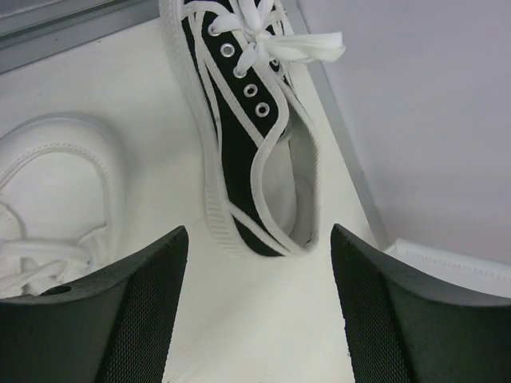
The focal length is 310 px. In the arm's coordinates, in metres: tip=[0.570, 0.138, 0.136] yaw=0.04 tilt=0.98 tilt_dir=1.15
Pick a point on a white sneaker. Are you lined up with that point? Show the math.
White sneaker: pixel (64, 175)
Spot straight below the gripper: (175, 212)
Offset right in the picture ≈ -0.076 m
Offset up in the picture ≈ 0.028 m
Picture right, in the arm's axes = (cos(yaw), sin(yaw)) = (cos(0.04), sin(0.04)) = (0.999, 0.040)
Picture up, in the arm's axes = (-sin(yaw), cos(yaw)) = (-0.040, 0.999)
Move = offset right · picture right + offset up · picture up = -0.076 · (0.999, 0.040) + 0.028 · (-0.040, 0.999) = (-0.077, 0.025) m
Target = tip + move = (0.570, 0.138) + (-0.077, 0.025) = (0.493, 0.163) m
Distance to move = √((-0.077)² + 0.025²) = 0.081 m
Lined up (within 0.02 m)? 0.081 ≥ 0.02, so no
